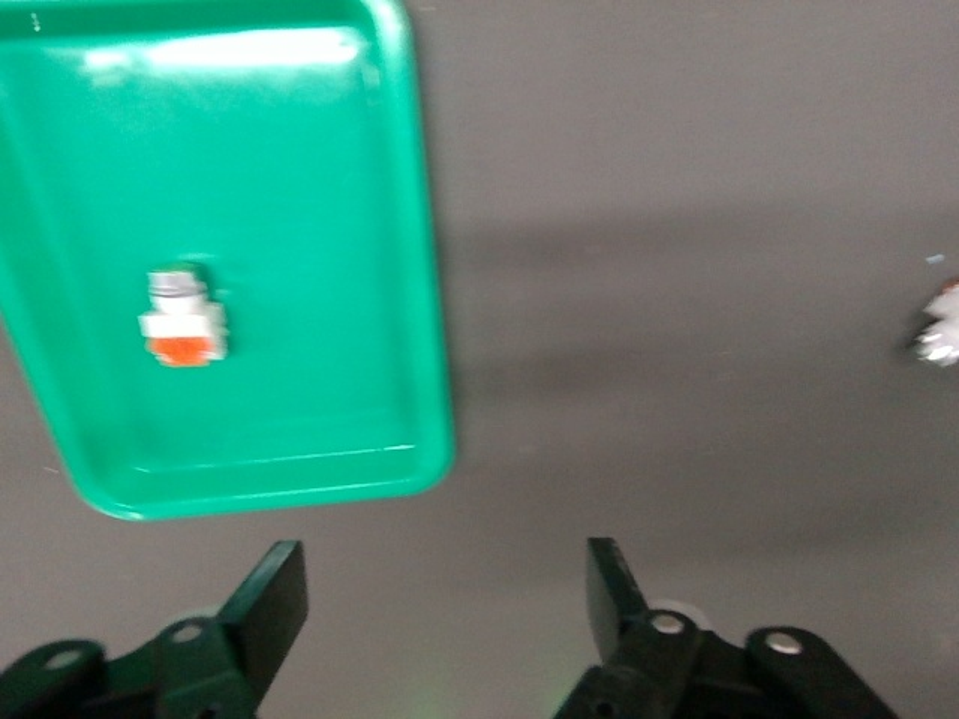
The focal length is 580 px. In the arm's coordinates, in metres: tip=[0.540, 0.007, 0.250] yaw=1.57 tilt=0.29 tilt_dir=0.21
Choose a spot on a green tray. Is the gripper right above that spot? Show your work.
Green tray: at (234, 138)
Where the gripper would land: (445, 321)
Error right in the picture ≈ -0.124 m
Error up in the picture ≈ 0.123 m
Picture right, in the arm's axes = (cos(yaw), sin(yaw)) = (cos(1.57), sin(1.57)) = (0.001, 1.000)
Picture up, in the arm's axes = (-sin(yaw), cos(yaw)) = (-1.000, 0.001)
Move = error right × picture right + error up × picture up = -0.124 × (0.001, 1.000) + 0.123 × (-1.000, 0.001) = (-0.123, -0.124) m
New position = tip + move = (0.540, 0.007) + (-0.123, -0.124) = (0.417, -0.117) m
Length of the move = √((-0.123)² + (-0.124)²) = 0.175 m
Lined up (within 0.02 m)? 0.175 ≥ 0.02, so no
